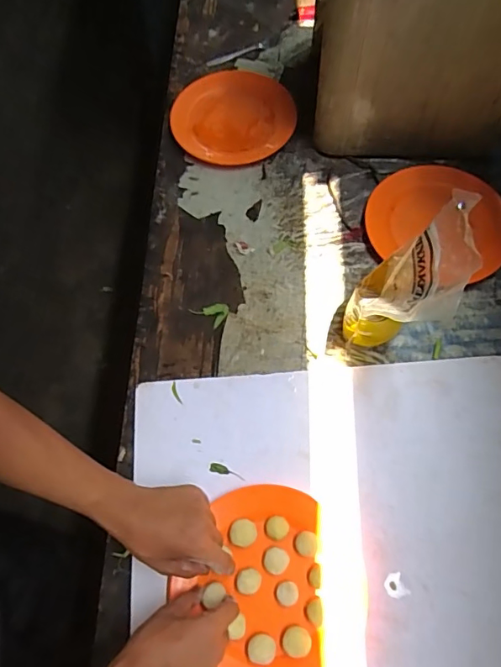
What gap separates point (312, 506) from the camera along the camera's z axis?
0.59 meters

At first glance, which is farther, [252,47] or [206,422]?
[252,47]

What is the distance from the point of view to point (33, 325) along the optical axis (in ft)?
5.03

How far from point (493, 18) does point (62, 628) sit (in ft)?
3.42

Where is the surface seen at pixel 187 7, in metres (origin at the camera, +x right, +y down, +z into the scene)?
(-0.126, -0.648, 0.959)

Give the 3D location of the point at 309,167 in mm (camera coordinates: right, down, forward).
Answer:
(102, -286, 832)

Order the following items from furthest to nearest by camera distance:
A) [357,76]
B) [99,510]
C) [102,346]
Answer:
[102,346]
[357,76]
[99,510]

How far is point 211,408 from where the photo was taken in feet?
2.16

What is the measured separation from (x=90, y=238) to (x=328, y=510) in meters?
1.33

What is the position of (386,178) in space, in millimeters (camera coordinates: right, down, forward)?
(228, -260, 811)

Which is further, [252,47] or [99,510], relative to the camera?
[252,47]

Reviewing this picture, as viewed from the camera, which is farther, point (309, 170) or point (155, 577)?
point (309, 170)

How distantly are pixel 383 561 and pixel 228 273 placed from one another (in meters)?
0.45

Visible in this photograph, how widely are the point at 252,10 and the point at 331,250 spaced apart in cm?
58.6

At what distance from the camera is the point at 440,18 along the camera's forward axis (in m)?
0.64

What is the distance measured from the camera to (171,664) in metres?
0.45

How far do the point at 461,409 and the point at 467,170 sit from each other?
16.18 inches

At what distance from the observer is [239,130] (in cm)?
85.2

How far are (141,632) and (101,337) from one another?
1133mm

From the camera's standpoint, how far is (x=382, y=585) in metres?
0.58

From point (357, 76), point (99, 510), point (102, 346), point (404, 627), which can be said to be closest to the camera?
point (99, 510)

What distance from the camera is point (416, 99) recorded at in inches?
29.07

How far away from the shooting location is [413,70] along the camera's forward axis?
70.2 centimetres
